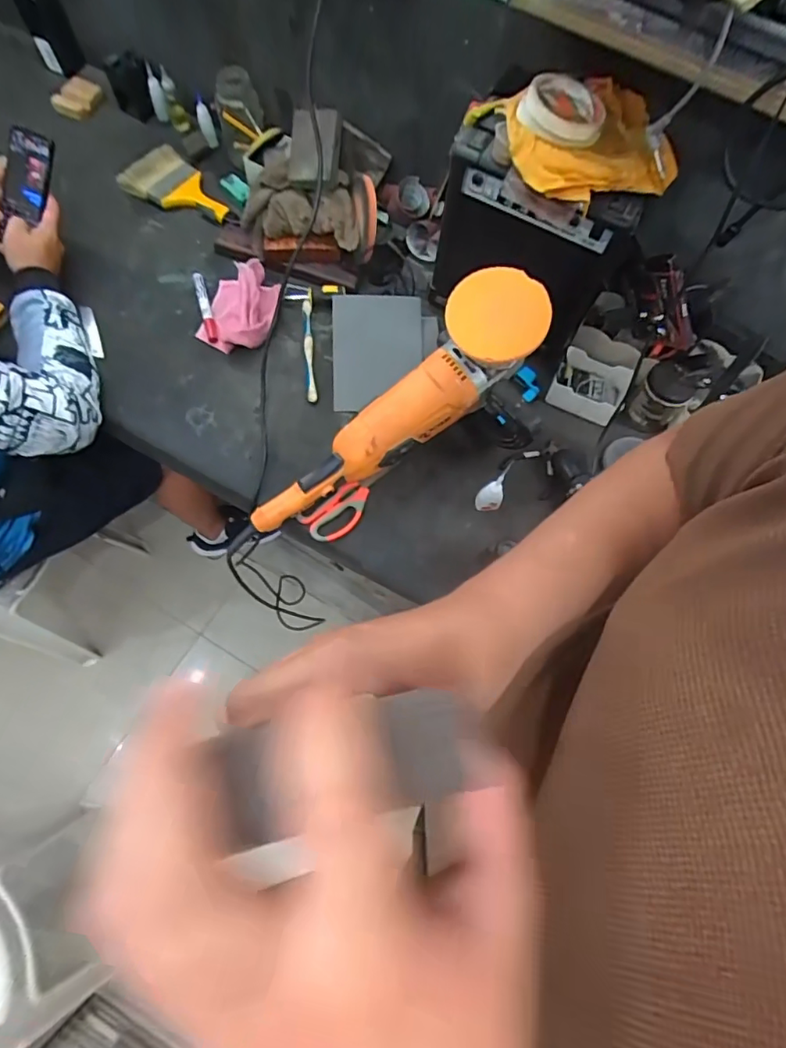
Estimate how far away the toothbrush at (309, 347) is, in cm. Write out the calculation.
Opposite edges: (307, 291), (314, 404)
Real size parallel to the image plane ≈ 17.8 cm
Size in pixels = √((314 - 307)² + (404 - 291)²) = 113 px
Focal length ≈ 530 px
Distance = focal length × real size / size in pixels = 530 × 17.8 / 113 = 83.5 cm
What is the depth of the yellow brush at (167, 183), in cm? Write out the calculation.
Opposite edges: (142, 156), (220, 223)
Real size parallel to the image plane ≈ 18.1 cm
Size in pixels = √((220 - 142)² + (223 - 156)²) = 103 px
Distance = focal length × real size / size in pixels = 530 × 18.1 / 103 = 93.1 cm
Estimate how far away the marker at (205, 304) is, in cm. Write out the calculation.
Opposite edges: (197, 272), (214, 344)
Real size parallel to the image plane ≈ 11.8 cm
Size in pixels = √((214 - 197)² + (344 - 272)²) = 74 px
Distance = focal length × real size / size in pixels = 530 × 11.8 / 74 = 84.5 cm
